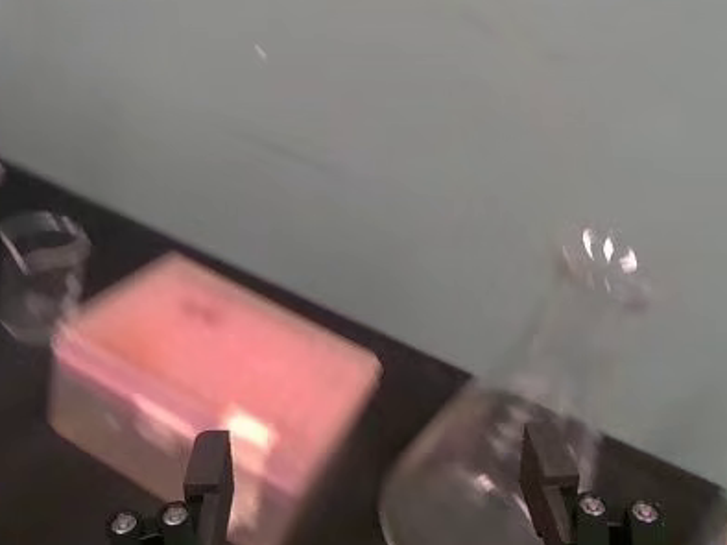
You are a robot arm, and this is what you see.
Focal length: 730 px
By my estimate, the pink box is 0.303 m from the camera.
Width-wise, the pink box comes in at 0.117 m.
